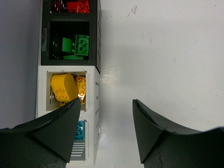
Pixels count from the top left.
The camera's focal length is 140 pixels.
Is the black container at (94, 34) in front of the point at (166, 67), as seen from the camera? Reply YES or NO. YES
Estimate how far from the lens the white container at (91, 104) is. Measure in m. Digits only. 0.256
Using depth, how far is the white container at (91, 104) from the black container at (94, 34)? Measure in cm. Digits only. 13.3
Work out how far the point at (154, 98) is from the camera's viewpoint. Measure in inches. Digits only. 15.4
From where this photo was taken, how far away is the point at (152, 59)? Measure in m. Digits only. 0.395
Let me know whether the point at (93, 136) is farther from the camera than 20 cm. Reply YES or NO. YES
